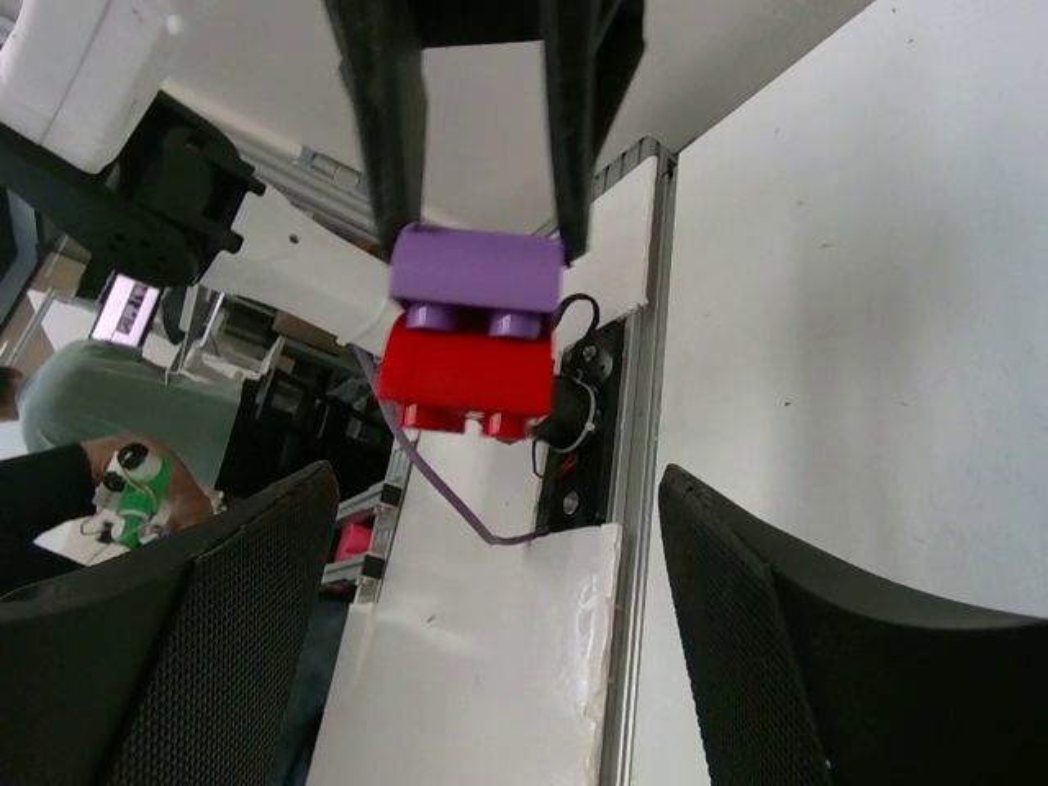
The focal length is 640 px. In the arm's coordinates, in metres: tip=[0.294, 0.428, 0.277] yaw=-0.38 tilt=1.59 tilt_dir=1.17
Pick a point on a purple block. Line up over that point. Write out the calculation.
Purple block: pixel (496, 271)
Where the gripper would land: (1005, 682)
Gap right in the image ≈ 0.042 m (measured in the arm's xy plane; from this camera angle, the point appears left of the landing spot)
Gap up in the image ≈ 0.009 m
Image right, in the arm's axes = (cos(yaw), sin(yaw)) = (cos(-0.38), sin(-0.38)) = (0.929, -0.371)
Image up, in the arm's axes = (-sin(yaw), cos(yaw)) = (0.371, 0.929)
Move = gap right × image right + gap up × image up = 0.042 × (0.929, -0.371) + 0.009 × (0.371, 0.929) = (0.042, -0.007) m
New position = tip + move = (0.294, 0.428) + (0.042, -0.007) = (0.336, 0.421) m
Distance to move = √(0.042² + (-0.007)²) = 0.043 m
Lined up before moving (within 0.02 m)? 0.043 ≥ 0.02, so no
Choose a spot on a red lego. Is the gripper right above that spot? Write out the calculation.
Red lego: pixel (446, 377)
Where the gripper would land: (1005, 682)
Gap right in the image ≈ 0.027 m (measured in the arm's xy plane; from this camera angle, the point appears left of the landing spot)
Gap up in the image ≈ -0.005 m (measured in the arm's xy plane; from this camera angle, the point appears above the landing spot)
Image right, in the arm's axes = (cos(yaw), sin(yaw)) = (cos(-0.38), sin(-0.38)) = (0.929, -0.371)
Image up, in the arm's axes = (-sin(yaw), cos(yaw)) = (0.371, 0.929)
Move = gap right × image right + gap up × image up = 0.027 × (0.929, -0.371) + (-0.005) × (0.371, 0.929) = (0.023, -0.015) m
New position = tip + move = (0.294, 0.428) + (0.023, -0.015) = (0.317, 0.413) m
Distance to move = √(0.023² + (-0.015)²) = 0.027 m
Lined up (within 0.02 m)? 0.027 ≥ 0.02, so no
